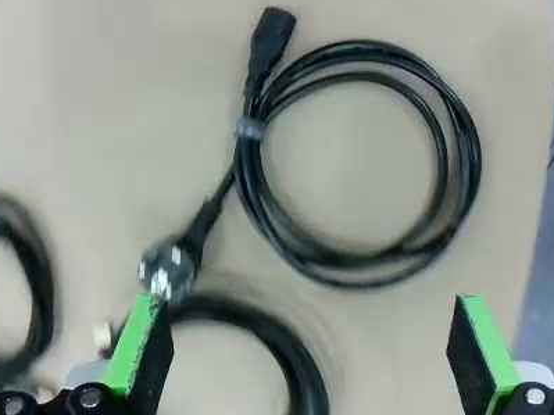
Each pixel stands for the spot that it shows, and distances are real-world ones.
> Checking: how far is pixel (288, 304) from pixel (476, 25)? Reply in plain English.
It comes to 23.1 cm.
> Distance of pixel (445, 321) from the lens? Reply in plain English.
Looks like 32.0 cm.
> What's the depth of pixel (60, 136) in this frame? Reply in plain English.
About 33.7 cm from the camera.
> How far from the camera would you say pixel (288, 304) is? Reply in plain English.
Approximately 32.8 cm.
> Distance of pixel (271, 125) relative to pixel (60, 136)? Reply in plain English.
15.4 cm or so.
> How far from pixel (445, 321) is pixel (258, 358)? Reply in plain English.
Roughly 12.8 cm in a straight line.
